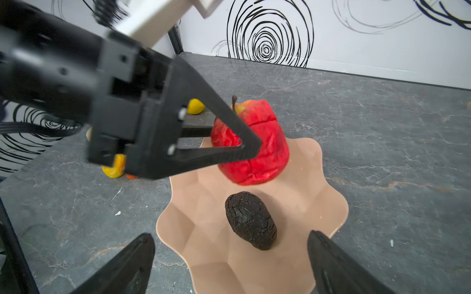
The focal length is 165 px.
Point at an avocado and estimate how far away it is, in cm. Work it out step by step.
Position in the image: (250, 220)
Edge pixels: (233, 231), (268, 211)
Apparent size = √((268 − 233)² + (231 − 211)²) = 40 px
Physical size ≈ 5.3 cm
Depth = focal length × physical size ÷ apparent size = 165 × 5.3 ÷ 40 = 21.9 cm
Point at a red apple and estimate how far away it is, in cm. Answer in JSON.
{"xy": [264, 153], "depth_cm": 13.5}
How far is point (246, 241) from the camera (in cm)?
23.3
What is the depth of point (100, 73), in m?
0.076
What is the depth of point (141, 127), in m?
0.085
